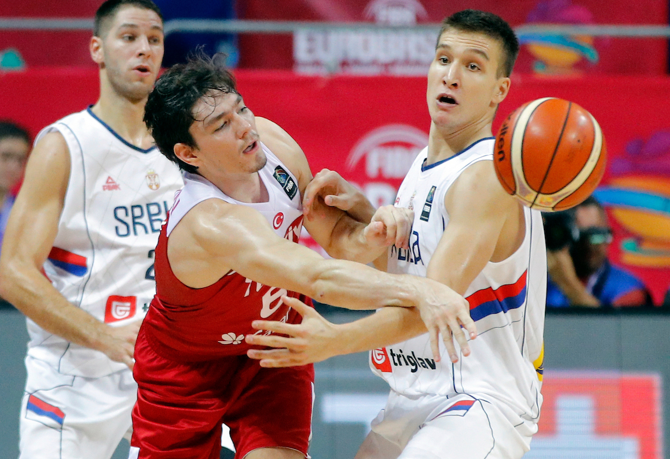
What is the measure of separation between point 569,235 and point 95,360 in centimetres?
446

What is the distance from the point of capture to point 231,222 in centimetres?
669

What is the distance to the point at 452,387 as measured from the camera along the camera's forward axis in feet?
23.8

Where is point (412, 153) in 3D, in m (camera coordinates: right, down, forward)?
(0.62, -0.61, 13.52)

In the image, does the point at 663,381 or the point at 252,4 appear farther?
the point at 252,4

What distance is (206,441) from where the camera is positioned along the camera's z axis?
7.56 metres

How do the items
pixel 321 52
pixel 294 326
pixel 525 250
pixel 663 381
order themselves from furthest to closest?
pixel 321 52
pixel 663 381
pixel 525 250
pixel 294 326

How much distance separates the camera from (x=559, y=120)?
21.7 feet

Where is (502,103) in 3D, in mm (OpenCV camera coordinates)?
(1334, -1007, 13523)

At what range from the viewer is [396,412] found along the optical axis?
766 cm

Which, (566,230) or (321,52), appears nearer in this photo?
(566,230)

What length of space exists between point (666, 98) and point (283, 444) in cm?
709

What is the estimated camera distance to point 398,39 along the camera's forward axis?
1631cm

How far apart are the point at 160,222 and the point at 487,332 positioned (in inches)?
118

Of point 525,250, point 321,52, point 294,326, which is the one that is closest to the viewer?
point 294,326

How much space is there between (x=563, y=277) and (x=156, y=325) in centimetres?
549

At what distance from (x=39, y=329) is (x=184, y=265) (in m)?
2.96

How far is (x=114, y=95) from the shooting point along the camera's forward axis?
989 cm

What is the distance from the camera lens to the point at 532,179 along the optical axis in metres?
6.54

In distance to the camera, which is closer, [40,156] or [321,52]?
[40,156]

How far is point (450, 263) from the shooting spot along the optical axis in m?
6.67

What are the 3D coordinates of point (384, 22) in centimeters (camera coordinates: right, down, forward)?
(50, -211, 1730)

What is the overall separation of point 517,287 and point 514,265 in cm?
14
